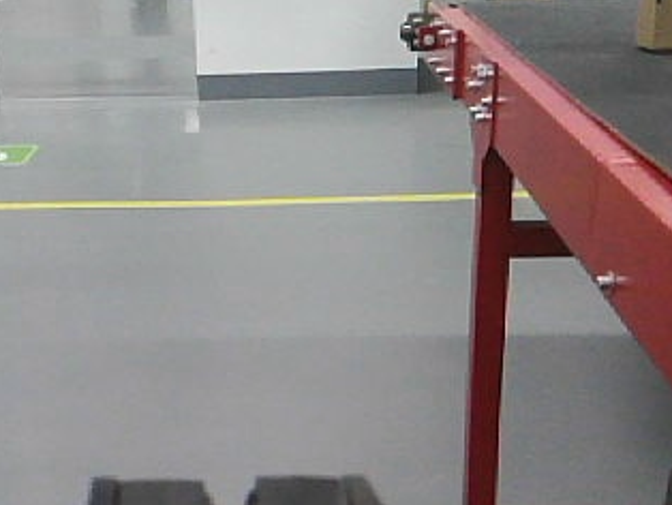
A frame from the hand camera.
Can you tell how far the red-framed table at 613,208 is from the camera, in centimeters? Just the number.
85.6
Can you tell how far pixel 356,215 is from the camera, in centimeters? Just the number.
300.2
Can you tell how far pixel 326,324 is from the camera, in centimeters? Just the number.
232.0
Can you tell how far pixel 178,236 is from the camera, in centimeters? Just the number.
283.2
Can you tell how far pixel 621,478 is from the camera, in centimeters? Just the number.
180.8
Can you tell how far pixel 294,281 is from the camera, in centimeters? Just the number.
255.0
